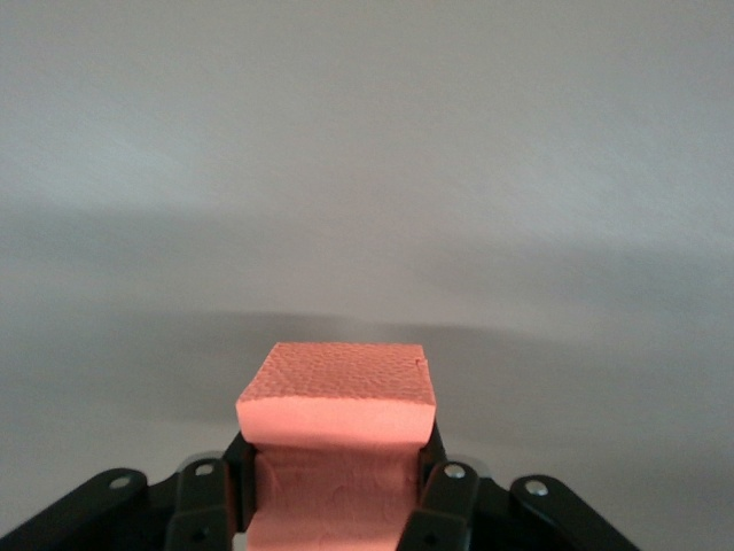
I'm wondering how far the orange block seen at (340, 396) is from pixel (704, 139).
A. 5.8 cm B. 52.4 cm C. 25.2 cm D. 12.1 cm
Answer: C
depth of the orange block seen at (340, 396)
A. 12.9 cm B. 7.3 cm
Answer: A
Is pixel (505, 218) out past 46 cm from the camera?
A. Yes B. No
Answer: B
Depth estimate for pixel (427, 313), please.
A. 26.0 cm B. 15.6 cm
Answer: A
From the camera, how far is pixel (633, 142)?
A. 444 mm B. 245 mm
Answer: B
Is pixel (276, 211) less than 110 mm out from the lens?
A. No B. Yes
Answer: A
